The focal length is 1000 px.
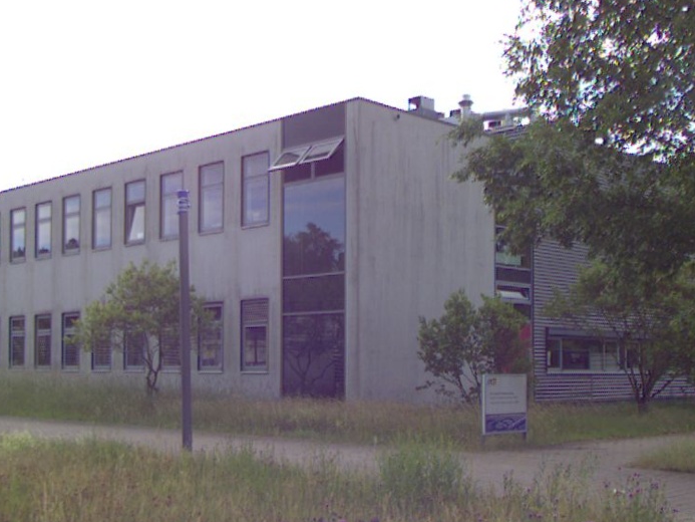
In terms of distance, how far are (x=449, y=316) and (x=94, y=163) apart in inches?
600

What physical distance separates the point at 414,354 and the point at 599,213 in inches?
532

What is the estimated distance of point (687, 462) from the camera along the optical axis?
14.1 m

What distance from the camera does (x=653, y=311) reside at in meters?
22.6

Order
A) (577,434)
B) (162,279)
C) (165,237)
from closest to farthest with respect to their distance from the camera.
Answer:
(577,434) → (162,279) → (165,237)

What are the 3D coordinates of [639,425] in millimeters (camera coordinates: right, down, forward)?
(5920, 3250, 20902)

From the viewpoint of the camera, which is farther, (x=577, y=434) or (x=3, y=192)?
(x=3, y=192)

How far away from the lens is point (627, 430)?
1986 centimetres

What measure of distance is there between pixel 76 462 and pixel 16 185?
28.4 meters

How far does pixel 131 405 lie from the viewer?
988 inches

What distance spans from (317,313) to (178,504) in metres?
19.9

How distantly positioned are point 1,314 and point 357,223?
60.5 feet

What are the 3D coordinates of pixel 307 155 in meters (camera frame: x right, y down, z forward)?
(-1.20, -2.85, 28.26)

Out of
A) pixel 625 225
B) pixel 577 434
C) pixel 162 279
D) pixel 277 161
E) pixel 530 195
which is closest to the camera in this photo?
pixel 625 225

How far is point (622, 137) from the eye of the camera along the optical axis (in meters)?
15.1

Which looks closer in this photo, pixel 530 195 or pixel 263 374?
pixel 530 195

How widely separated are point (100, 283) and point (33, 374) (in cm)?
440

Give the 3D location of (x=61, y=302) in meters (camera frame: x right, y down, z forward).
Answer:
(-10.23, 1.39, 34.64)

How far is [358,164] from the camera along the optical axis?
1006 inches

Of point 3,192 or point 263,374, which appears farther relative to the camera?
point 3,192

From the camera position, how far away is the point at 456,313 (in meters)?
23.7

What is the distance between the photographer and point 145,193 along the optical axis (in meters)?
31.6

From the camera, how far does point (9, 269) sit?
37256 millimetres
